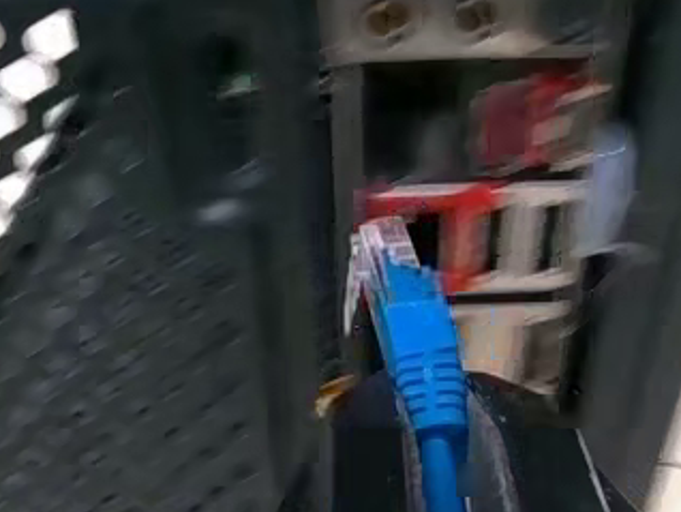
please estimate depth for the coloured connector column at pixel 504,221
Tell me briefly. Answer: It's 12.8 centimeters away.
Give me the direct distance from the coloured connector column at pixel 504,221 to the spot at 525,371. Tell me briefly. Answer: Estimated: 3.1 centimeters.
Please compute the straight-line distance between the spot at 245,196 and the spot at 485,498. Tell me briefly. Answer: 6.1 centimeters
